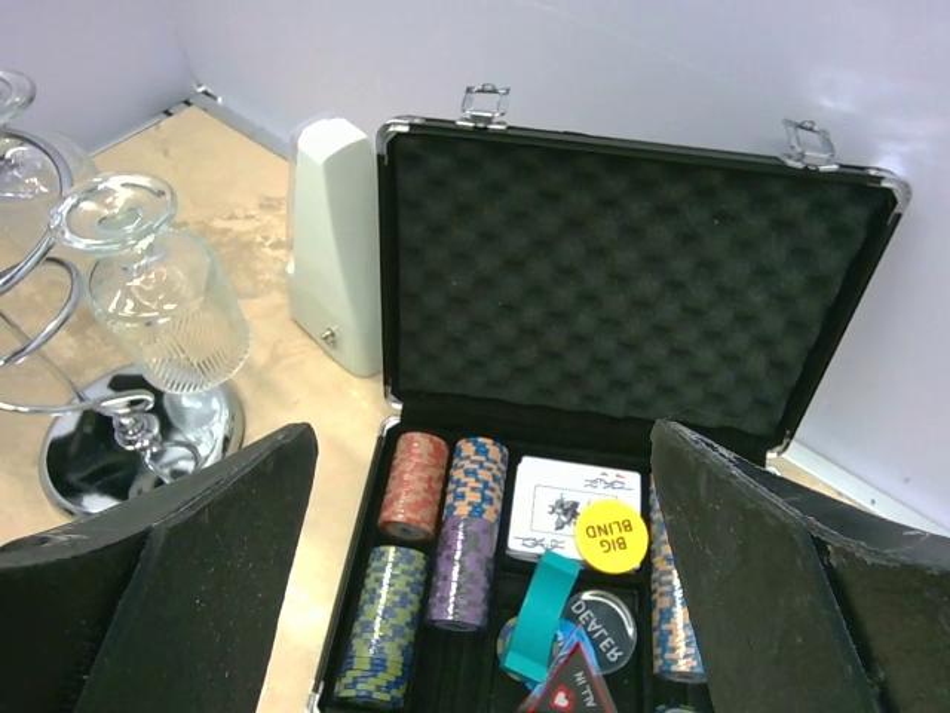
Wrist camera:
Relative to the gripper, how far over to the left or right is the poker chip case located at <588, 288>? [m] Right 0.068 meters
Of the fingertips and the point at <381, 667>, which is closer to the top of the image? The fingertips
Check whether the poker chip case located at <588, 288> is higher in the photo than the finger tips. Yes
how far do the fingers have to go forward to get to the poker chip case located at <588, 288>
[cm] Approx. 20.2 centimeters
